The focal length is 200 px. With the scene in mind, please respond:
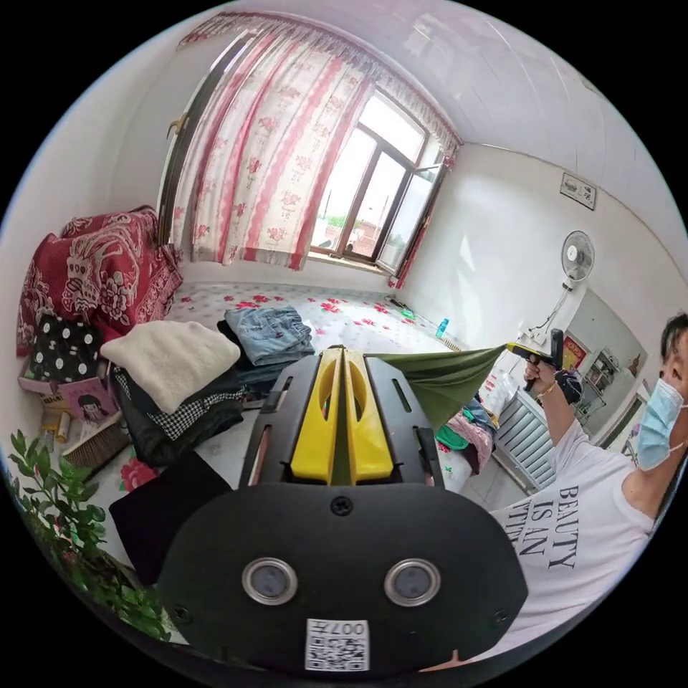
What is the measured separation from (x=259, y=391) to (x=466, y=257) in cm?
246.3

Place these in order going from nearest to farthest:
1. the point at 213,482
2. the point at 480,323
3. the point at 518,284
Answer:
1. the point at 213,482
2. the point at 518,284
3. the point at 480,323

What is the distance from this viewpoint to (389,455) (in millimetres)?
66

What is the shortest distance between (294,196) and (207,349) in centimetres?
153.8

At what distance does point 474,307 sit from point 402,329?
3.085ft

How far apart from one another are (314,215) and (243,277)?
83.0cm

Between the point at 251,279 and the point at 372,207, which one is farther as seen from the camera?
the point at 372,207

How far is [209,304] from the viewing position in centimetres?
121.2

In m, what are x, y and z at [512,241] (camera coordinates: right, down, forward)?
(1.788, -1.169, 1.537)

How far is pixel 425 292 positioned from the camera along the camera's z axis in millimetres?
2464

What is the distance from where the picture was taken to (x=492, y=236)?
5.521 feet

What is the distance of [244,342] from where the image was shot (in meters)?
0.654

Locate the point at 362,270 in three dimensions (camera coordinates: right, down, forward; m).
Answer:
(0.194, -0.922, 2.239)

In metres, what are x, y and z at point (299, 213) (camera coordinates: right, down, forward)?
(-0.403, -1.162, 1.474)

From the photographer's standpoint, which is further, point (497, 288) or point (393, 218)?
point (393, 218)

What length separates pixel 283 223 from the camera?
1.459 metres

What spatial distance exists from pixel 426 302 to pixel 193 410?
8.643 ft

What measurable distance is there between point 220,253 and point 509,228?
9.320 feet

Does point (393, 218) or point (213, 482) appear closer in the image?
point (213, 482)

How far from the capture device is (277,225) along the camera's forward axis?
1443mm

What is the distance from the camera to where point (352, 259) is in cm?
229.5

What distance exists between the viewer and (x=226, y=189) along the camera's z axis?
1.027m

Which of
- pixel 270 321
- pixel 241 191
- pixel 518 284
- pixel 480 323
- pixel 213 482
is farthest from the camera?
pixel 480 323
